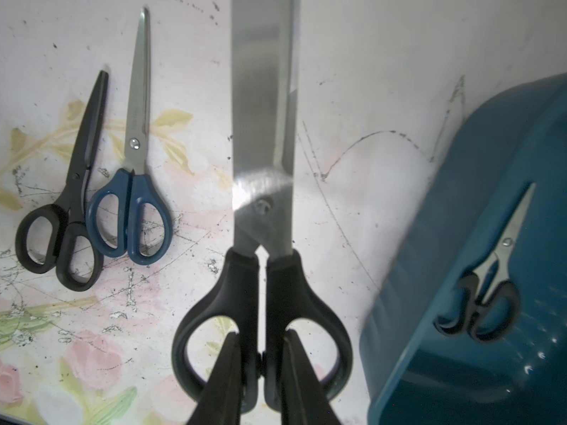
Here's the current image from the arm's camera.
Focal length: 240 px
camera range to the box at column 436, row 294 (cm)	12.6
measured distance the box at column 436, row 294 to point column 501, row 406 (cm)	17.6
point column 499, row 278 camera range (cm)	19.5
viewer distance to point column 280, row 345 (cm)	8.2
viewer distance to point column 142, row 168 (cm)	17.2
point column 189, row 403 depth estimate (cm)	24.6
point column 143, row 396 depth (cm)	24.3
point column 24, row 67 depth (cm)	15.0
